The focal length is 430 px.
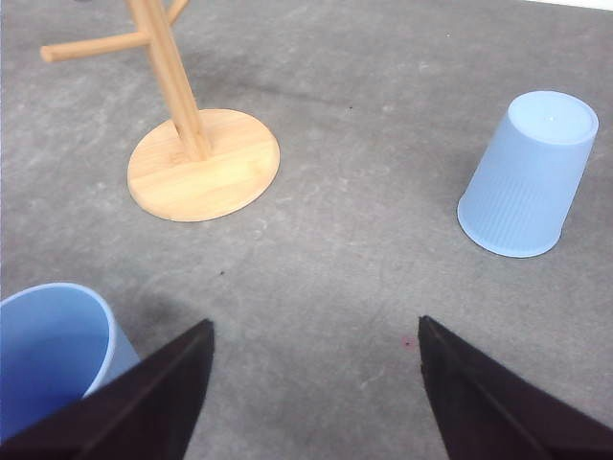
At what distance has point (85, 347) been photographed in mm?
274

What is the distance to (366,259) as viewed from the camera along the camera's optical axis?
361 millimetres

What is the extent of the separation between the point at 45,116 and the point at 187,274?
30.6 cm

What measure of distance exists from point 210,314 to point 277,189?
0.452 ft

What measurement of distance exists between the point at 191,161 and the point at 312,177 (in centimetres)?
12.0

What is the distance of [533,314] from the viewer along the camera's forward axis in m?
0.323

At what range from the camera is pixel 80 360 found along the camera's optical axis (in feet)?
0.920

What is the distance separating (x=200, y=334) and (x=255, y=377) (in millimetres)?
210

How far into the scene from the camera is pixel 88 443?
0.224ft

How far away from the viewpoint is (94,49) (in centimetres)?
29.1

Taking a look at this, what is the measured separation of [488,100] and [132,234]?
391mm

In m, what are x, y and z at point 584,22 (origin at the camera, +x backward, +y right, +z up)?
(-0.558, 0.348, 0.266)

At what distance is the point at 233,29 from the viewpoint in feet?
1.981

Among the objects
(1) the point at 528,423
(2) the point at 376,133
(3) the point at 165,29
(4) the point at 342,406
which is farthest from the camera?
(2) the point at 376,133

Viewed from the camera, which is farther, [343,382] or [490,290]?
[490,290]

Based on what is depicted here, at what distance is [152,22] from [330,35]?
0.315 metres

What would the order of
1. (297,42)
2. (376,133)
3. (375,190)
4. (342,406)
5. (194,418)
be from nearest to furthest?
1. (194,418)
2. (342,406)
3. (375,190)
4. (376,133)
5. (297,42)

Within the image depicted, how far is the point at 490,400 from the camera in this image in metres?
0.082

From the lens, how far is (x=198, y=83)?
0.529 m

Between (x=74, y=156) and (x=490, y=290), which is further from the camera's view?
(x=74, y=156)

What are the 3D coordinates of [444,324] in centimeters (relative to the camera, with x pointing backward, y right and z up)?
(-32.2, 9.6, -7.1)

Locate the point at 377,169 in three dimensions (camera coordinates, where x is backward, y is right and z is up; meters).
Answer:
(-0.423, 0.062, 0.058)

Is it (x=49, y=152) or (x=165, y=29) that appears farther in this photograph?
(x=49, y=152)
